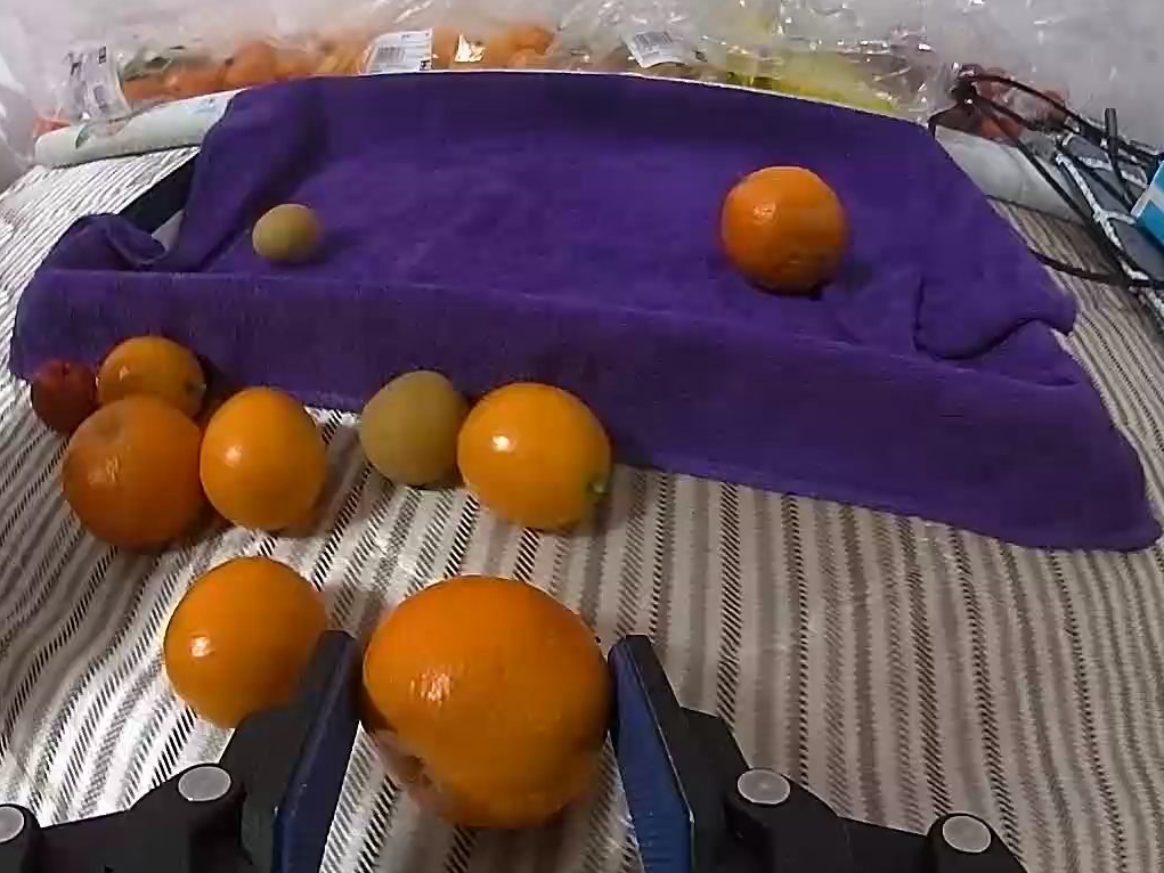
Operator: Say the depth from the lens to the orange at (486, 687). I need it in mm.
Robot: I'd estimate 98mm.
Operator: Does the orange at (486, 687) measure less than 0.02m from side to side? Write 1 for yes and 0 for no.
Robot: 0
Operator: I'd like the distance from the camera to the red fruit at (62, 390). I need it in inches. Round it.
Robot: That's 8in.
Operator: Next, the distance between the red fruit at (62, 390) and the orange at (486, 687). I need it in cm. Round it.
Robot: My estimate is 18cm.
